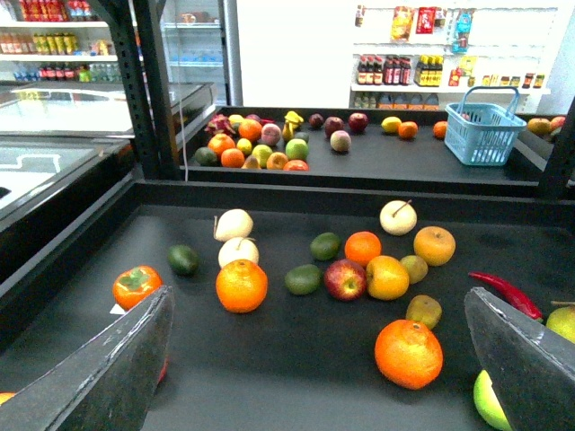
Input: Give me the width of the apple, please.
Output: roughly 76mm
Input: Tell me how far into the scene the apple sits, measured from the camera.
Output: roughly 665mm
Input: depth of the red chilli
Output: roughly 704mm
